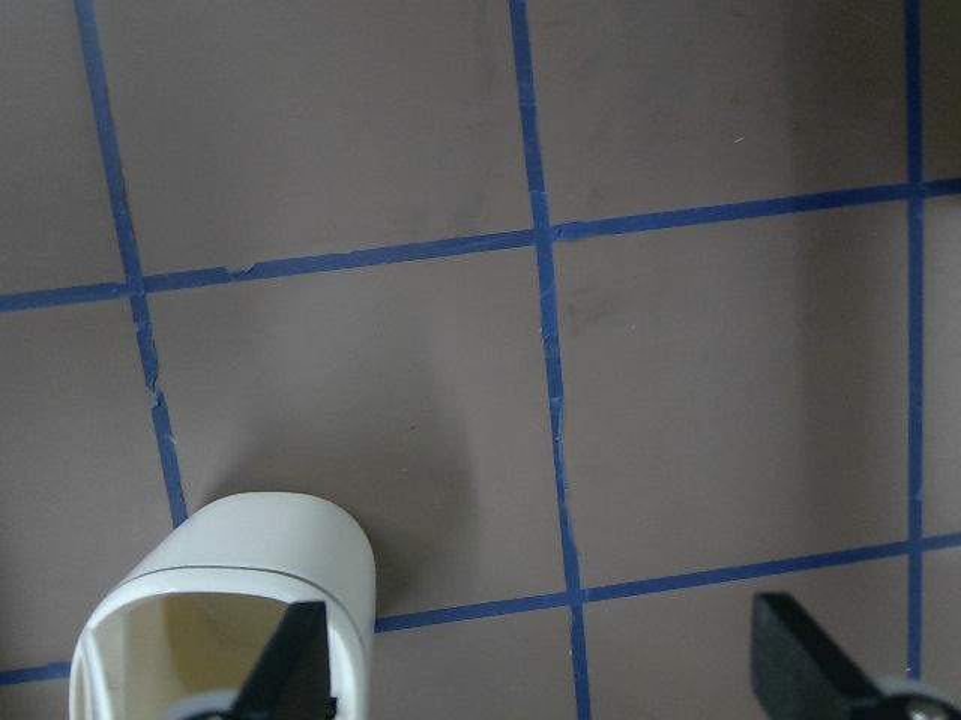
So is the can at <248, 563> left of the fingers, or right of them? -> left
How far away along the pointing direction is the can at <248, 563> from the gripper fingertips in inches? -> roughly 5.9 inches
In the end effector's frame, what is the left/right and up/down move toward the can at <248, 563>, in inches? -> 4.7 inches left and 1.8 inches down
